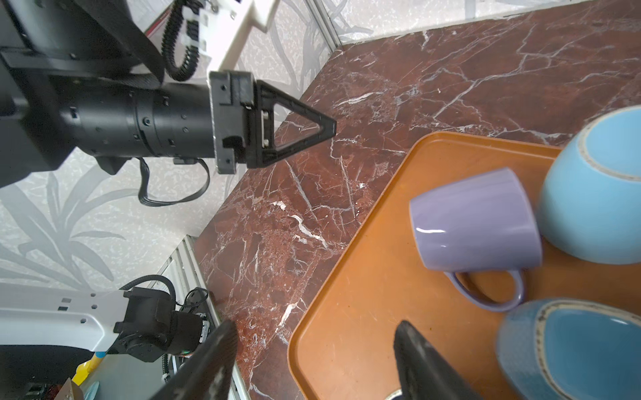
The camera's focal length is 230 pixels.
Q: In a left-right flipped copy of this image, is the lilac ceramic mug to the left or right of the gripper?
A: left
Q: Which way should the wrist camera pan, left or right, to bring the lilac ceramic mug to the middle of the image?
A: right
